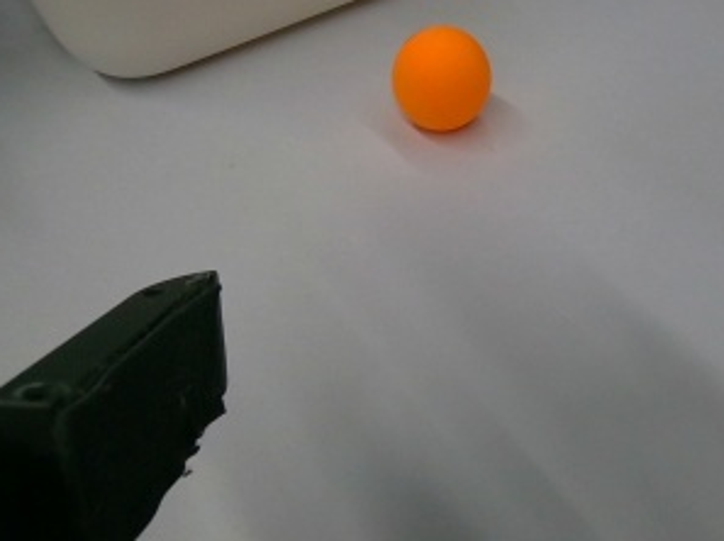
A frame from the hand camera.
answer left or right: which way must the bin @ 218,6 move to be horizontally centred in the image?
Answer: right
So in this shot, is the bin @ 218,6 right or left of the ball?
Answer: left
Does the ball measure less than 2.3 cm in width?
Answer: no
